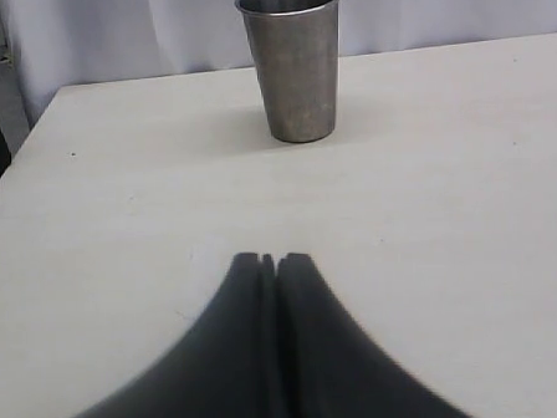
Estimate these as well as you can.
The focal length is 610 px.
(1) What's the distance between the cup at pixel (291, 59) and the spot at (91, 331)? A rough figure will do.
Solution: 25 cm
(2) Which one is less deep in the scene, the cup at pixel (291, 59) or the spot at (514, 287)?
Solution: the spot at (514, 287)
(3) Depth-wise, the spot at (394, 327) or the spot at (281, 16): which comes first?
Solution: the spot at (394, 327)
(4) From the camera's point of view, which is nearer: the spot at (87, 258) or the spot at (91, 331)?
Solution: the spot at (91, 331)
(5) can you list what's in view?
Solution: there's a shiny grey cup-like container on a pale tabletop, a light-coloured backdrop behind it, and the dark gripper at the bottom.
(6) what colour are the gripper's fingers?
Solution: they're black.
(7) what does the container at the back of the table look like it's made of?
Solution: it looks like it's made of metal.
